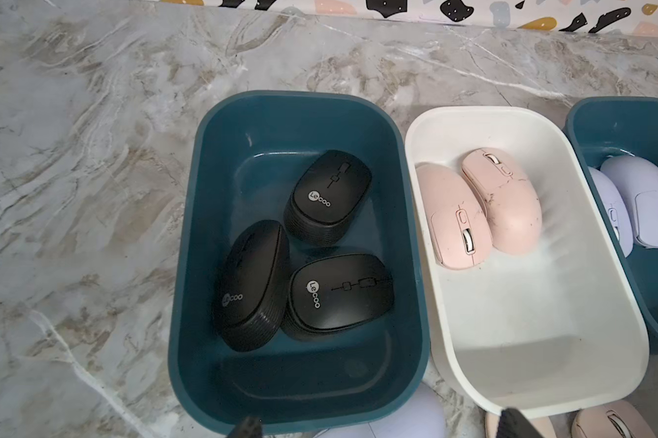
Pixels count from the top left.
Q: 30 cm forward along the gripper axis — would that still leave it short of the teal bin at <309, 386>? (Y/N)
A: N
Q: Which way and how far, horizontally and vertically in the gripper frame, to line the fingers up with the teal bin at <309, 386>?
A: Left 0.050 m; down 0.120 m
